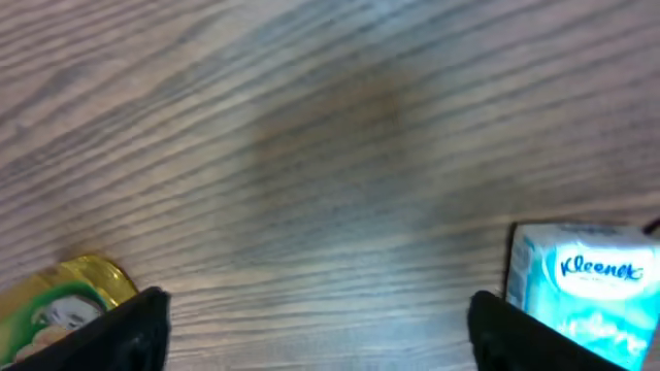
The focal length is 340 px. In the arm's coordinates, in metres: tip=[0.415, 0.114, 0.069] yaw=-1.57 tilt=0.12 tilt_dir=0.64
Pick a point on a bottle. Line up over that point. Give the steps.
Bottle: pixel (59, 302)
Where the gripper would land: (338, 206)
Gap right in the image ≈ -0.130 m
Gap up in the image ≈ -0.040 m
Image right, in the arm's axes = (cos(yaw), sin(yaw)) = (cos(-1.57), sin(-1.57)) = (0.001, -1.000)
Image up, in the arm's axes = (-sin(yaw), cos(yaw)) = (1.000, 0.001)
Move = gap right × image right + gap up × image up = -0.130 × (0.001, -1.000) + (-0.040) × (1.000, 0.001) = (-0.040, 0.130) m
Goal = tip + move = (0.415, 0.114) + (-0.040, 0.130) = (0.375, 0.244) m
Distance to move = √((-0.040)² + 0.130²) = 0.136 m
Lined up before moving (within 0.02 m)? 0.136 ≥ 0.02, so no
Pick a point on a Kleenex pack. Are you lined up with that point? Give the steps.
Kleenex pack: pixel (588, 280)
Where the gripper would land: (338, 206)
Gap right in the image ≈ 0.105 m
Gap up in the image ≈ -0.019 m
Image right, in the arm's axes = (cos(yaw), sin(yaw)) = (cos(-1.57), sin(-1.57)) = (0.001, -1.000)
Image up, in the arm's axes = (-sin(yaw), cos(yaw)) = (1.000, 0.001)
Move = gap right × image right + gap up × image up = 0.105 × (0.001, -1.000) + (-0.019) × (1.000, 0.001) = (-0.019, -0.105) m
Goal = tip + move = (0.415, 0.114) + (-0.019, -0.105) = (0.396, 0.009) m
Distance to move = √((-0.019)² + (-0.105)²) = 0.107 m
Lined up (within 0.02 m)? 0.107 ≥ 0.02, so no
